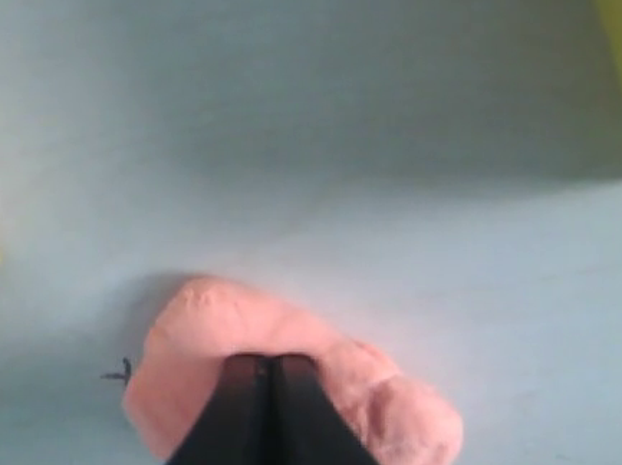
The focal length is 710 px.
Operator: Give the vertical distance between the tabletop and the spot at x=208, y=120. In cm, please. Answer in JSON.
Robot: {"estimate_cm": 0.0}
